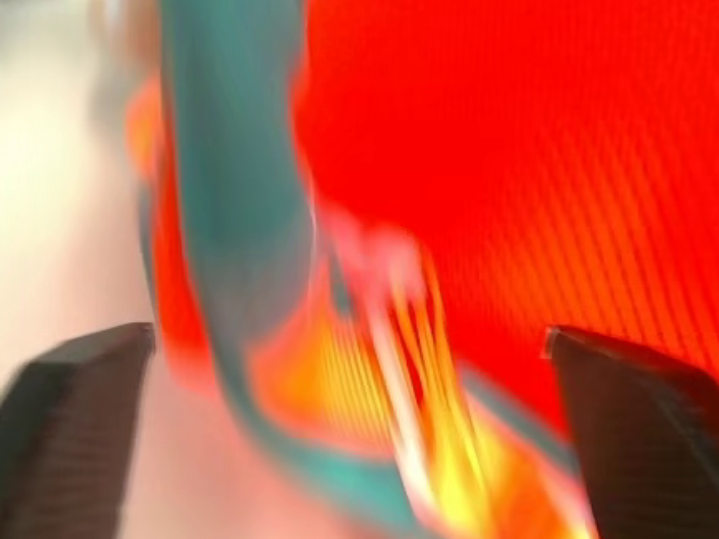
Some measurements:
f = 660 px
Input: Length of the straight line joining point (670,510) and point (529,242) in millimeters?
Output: About 58mm.
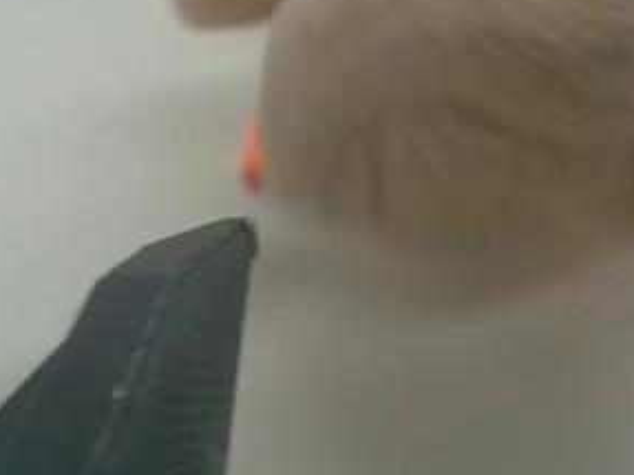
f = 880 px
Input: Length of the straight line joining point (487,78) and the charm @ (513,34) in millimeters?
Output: About 6mm.
